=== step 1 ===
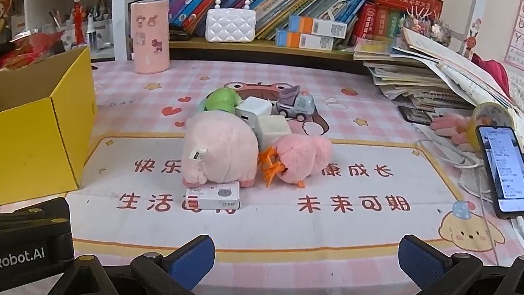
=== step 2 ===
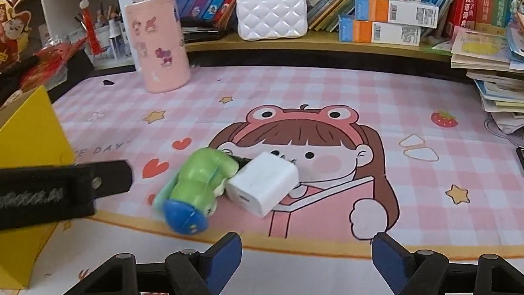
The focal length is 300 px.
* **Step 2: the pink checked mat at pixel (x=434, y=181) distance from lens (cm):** 27.3
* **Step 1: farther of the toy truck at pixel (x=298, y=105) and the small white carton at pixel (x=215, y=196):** toy truck
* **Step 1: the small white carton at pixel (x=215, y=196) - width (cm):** 2.6
